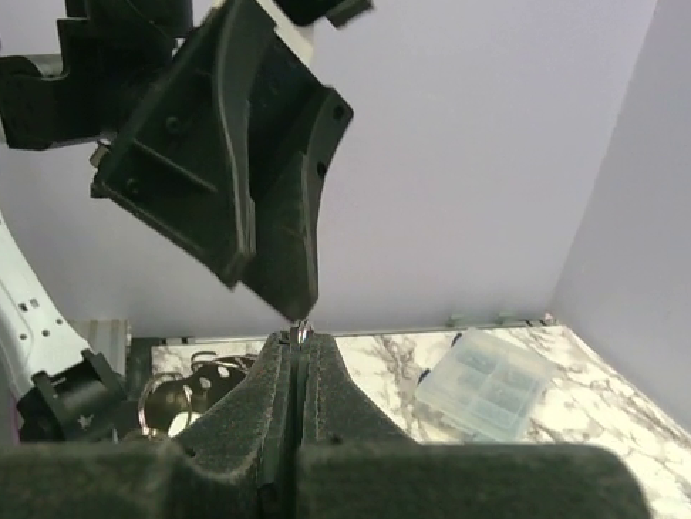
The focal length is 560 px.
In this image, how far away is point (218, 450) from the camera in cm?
7.3

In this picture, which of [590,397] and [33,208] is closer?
[33,208]

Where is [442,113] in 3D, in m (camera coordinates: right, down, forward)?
(0.138, -0.208, 0.803)

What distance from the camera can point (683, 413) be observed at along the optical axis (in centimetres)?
79.8

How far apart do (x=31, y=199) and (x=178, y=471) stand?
75.5cm

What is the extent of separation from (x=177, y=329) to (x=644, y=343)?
71.6cm

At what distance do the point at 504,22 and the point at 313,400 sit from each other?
790 mm

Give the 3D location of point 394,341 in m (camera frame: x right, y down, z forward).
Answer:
(0.076, 0.129, 0.869)

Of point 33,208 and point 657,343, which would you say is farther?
point 657,343

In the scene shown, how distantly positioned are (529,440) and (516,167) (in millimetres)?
416

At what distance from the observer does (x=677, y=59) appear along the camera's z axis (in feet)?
2.633

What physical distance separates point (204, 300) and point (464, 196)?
1.414 feet

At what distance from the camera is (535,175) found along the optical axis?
905 millimetres

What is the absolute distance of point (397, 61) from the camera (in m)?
0.747

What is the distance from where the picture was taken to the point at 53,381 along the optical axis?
471 mm

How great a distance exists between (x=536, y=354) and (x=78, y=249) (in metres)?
0.672

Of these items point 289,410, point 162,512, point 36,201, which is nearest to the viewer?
point 162,512

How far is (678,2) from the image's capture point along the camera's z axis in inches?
31.41

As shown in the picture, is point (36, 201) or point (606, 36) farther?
point (606, 36)

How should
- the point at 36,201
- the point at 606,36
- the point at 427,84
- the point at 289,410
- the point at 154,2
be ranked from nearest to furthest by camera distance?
1. the point at 289,410
2. the point at 154,2
3. the point at 36,201
4. the point at 427,84
5. the point at 606,36

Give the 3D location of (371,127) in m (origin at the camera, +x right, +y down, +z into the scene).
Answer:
(0.036, -0.183, 0.779)

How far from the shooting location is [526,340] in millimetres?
936

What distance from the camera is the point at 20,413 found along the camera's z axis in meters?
0.463
